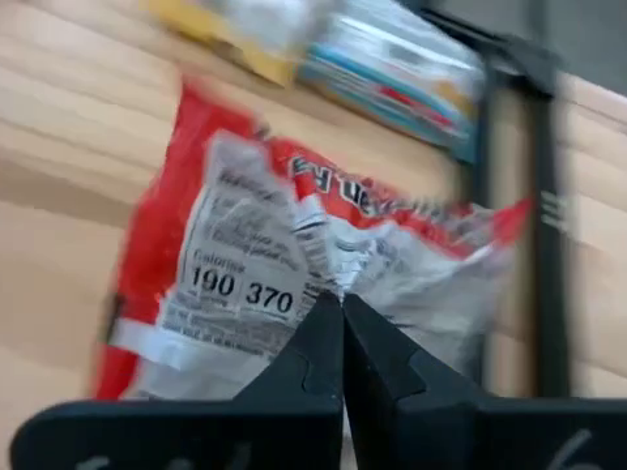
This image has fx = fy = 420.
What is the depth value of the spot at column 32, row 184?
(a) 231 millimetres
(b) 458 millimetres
(a)

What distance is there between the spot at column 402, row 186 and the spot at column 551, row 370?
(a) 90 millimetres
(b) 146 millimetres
(b)

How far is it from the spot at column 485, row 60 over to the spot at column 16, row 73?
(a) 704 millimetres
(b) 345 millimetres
(b)

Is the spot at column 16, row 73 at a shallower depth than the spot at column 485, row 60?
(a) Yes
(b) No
(a)

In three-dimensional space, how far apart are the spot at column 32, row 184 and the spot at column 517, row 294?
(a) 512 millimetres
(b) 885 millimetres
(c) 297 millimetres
(c)

